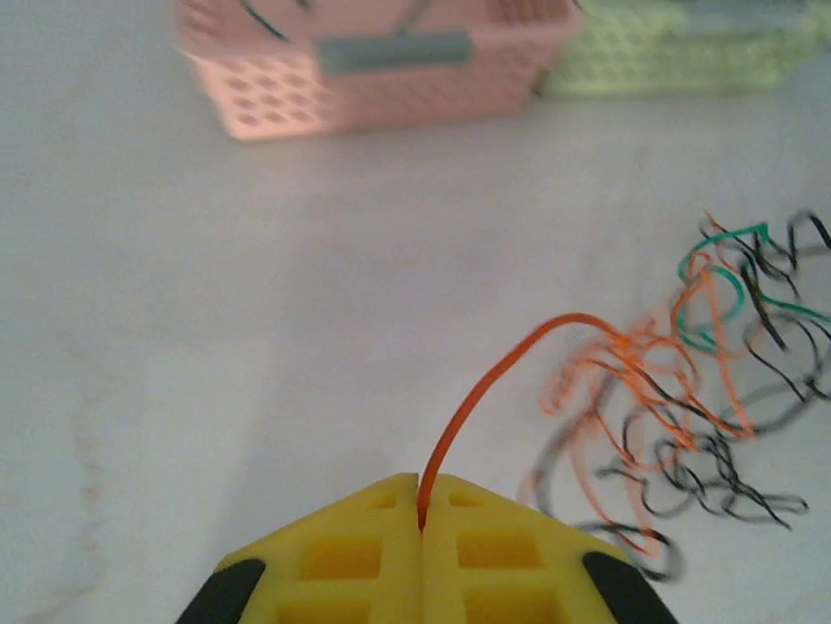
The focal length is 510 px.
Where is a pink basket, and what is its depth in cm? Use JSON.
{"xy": [378, 91], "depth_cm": 29.0}
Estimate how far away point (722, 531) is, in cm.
28.2
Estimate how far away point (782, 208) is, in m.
0.35
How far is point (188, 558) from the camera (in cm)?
25.0
